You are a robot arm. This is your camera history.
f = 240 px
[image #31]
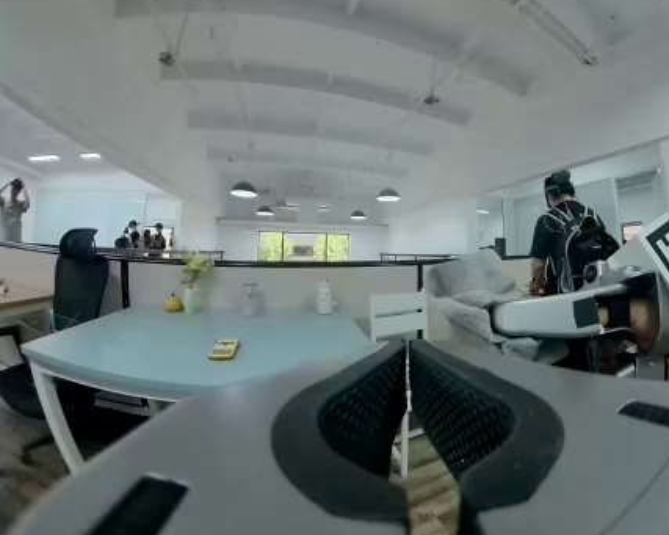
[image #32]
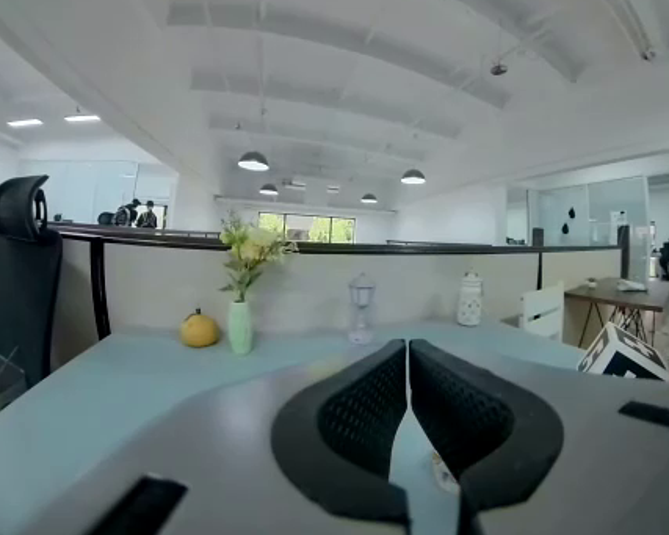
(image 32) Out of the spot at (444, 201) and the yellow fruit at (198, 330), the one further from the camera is the spot at (444, 201).
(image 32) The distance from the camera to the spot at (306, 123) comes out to 454 cm.
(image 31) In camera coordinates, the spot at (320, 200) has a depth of 620 cm.
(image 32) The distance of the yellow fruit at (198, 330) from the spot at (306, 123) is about 507 cm.
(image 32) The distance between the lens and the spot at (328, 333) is 71 cm.
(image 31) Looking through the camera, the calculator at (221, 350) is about 76 cm away.
